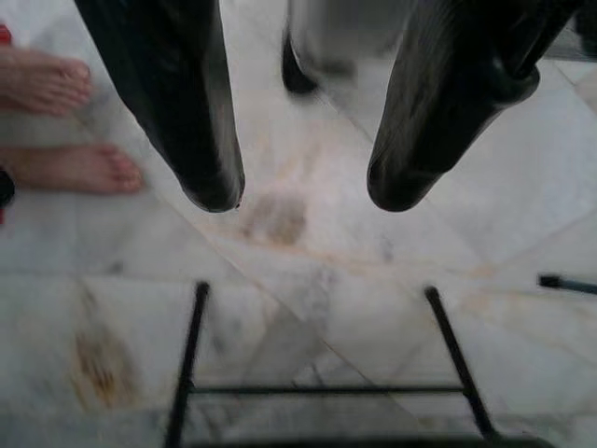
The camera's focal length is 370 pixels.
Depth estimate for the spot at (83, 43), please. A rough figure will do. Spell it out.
Sixty centimetres.
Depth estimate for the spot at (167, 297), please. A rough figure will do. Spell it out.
Sixty-eight centimetres.
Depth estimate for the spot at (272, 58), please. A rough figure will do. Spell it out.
Sixty-one centimetres.
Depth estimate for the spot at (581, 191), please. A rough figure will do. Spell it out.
Sixty-seven centimetres.
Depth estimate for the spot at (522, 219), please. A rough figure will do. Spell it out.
Sixty-eight centimetres.
